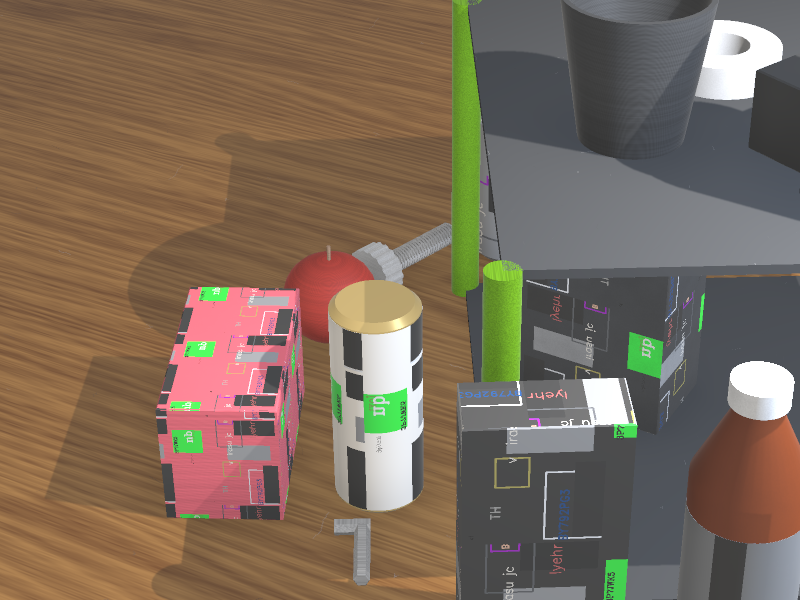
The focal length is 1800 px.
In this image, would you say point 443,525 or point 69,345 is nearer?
point 443,525

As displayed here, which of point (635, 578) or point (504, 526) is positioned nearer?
point (504, 526)

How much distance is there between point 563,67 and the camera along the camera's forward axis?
3.494 ft

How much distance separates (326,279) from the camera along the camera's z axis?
3.874 feet

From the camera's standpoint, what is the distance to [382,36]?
5.370 ft

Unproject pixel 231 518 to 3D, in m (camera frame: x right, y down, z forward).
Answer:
(-0.099, 0.128, 1.059)

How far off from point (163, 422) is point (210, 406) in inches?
1.14

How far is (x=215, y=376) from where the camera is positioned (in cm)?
104.5

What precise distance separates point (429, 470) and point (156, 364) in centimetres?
21.5

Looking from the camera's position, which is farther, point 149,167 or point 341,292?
point 149,167

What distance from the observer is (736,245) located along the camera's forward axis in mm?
890

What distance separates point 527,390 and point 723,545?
12.2 cm

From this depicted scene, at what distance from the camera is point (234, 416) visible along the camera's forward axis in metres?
1.019

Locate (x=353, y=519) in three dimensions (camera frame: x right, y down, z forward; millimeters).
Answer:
(-27, 127, 1045)

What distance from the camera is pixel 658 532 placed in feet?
3.400

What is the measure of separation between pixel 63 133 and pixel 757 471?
803mm

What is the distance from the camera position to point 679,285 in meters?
1.074
